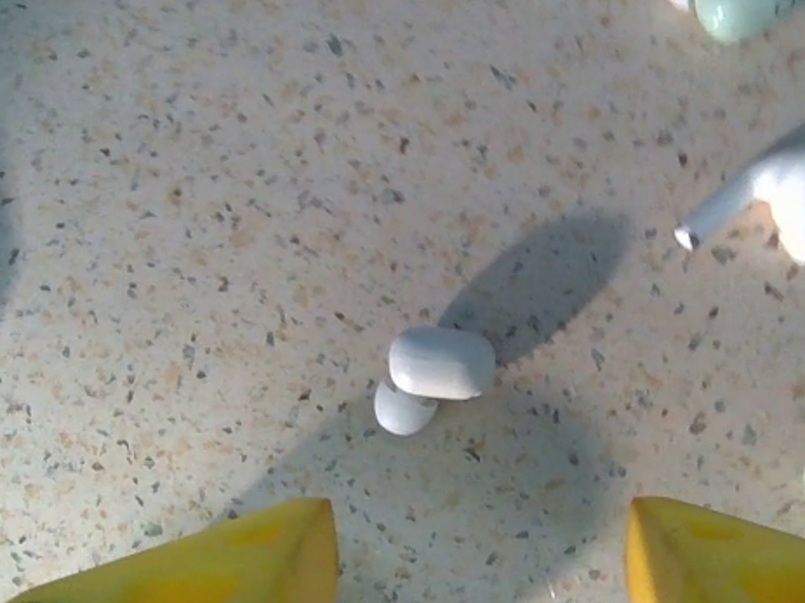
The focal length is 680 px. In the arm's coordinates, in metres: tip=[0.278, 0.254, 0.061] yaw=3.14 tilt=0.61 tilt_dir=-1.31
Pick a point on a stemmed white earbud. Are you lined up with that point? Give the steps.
Stemmed white earbud: pixel (781, 197)
Going straight down, the gripper lands at: (522, 477)
Offset right in the picture ≈ 0.050 m
Offset up in the picture ≈ 0.053 m
Picture right, in the arm's axes = (cos(yaw), sin(yaw)) = (cos(3.14), sin(3.14)) = (-1.000, 0.002)
Picture up, in the arm's axes = (-sin(yaw), cos(yaw)) = (-0.002, -1.000)
Move = offset right * picture right + offset up * picture up = 0.050 * (-1.000, 0.002) + 0.053 * (-0.002, -1.000) = (-0.050, -0.053) m
Target = tip + move = (0.278, 0.254) + (-0.050, -0.053) = (0.228, 0.201) m
Length of the move = sqrt((-0.050)^2 + (-0.053)^2) = 0.073 m
Lined up (within 0.02 m)? 0.073 >= 0.02, so no
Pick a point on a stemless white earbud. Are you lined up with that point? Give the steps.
Stemless white earbud: pixel (433, 371)
Going straight down, the gripper lands at: (522, 477)
Offset right in the picture ≈ -0.017 m
Offset up in the picture ≈ 0.023 m
Picture right, in the arm's axes = (cos(yaw), sin(yaw)) = (cos(3.14), sin(3.14)) = (-1.000, 0.002)
Picture up, in the arm's axes = (-sin(yaw), cos(yaw)) = (-0.002, -1.000)
Move = offset right * picture right + offset up * picture up = -0.017 * (-1.000, 0.002) + 0.023 * (-0.002, -1.000) = (0.017, -0.023) m
Target = tip + move = (0.278, 0.254) + (0.017, -0.023) = (0.295, 0.231) m
Length of the move = sqrt(0.017^2 + (-0.023)^2) = 0.029 m
Lined up (within 0.02 m)? 0.029 >= 0.02, so no
